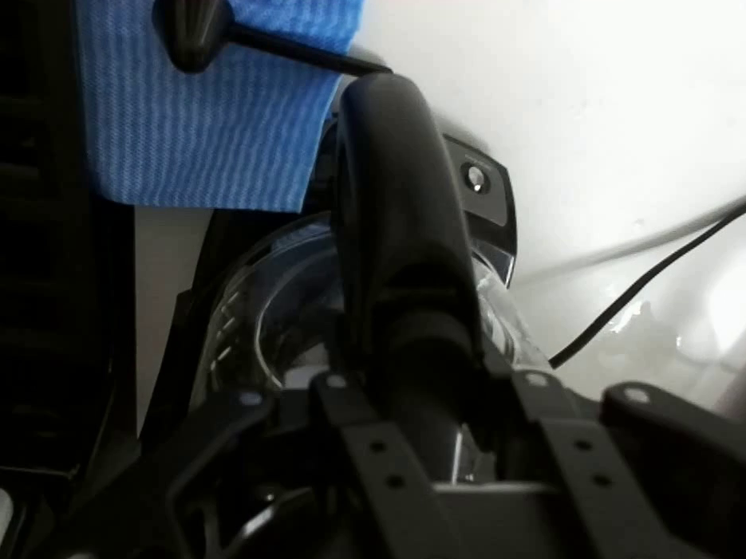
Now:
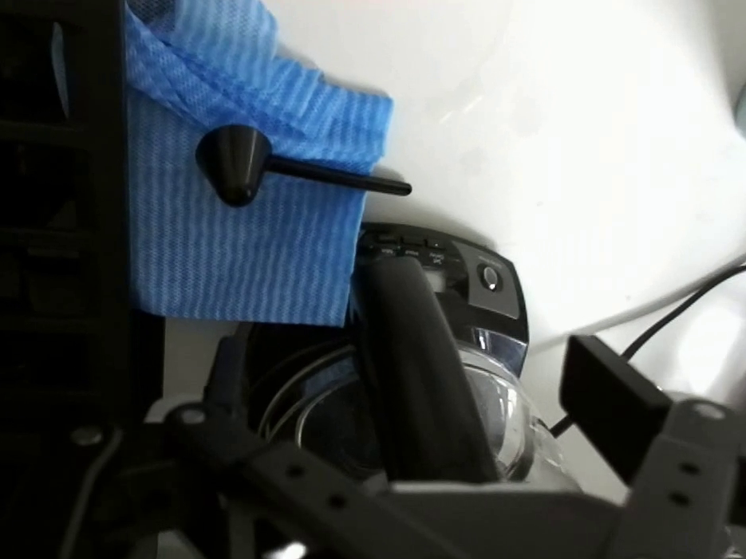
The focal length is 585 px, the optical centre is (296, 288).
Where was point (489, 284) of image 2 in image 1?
[474, 185]
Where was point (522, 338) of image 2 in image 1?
[510, 250]
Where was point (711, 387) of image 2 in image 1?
[738, 340]
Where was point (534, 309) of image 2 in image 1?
[527, 227]
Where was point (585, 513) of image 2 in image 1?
on the gripper
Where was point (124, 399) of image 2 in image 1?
[89, 294]
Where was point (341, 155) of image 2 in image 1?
[312, 27]
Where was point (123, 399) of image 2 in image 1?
[87, 294]
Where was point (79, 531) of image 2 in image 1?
on the gripper
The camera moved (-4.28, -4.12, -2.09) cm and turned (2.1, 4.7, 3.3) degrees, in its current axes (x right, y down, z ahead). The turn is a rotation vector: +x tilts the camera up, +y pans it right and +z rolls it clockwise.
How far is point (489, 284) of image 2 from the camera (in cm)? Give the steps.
Match in image 1: (474, 185)
Lens distortion: small
Without the rotation = (474, 185) rotated by (-2.1, -4.7, -3.3) degrees = (416, 200)
Disparity in y = 200 − 284 = -84 px
Pixels from centre = 200 − 288 = -88 px
Depth = (focal length × move down − pixels from centre × move ahead) ÷ disparity = (585 × (-4.12) − (-88) × (-2.09)) ÷ (-84) = (-2410.2 − 183.92) ÷ (-84) = -2594.12 ÷ (-84) = 30.9 cm
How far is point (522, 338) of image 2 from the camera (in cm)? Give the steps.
Match in image 1: (510, 250)
Lens distortion: small
Without the rotation = (510, 250) rotated by (-2.1, -4.7, -3.3) degrees = (455, 262)
Disparity in y = 262 − 338 = -76 px
Pixels from centre = 262 − 288 = -26 px
Depth = (focal length × move down − pixels from centre × move ahead) ÷ disparity = (585 × (-4.12) − (-26) × (-2.09)) ÷ (-76) = (-2410.2 − 54.34) ÷ (-76) = -2464.54 ÷ (-76) = 32.4 cm
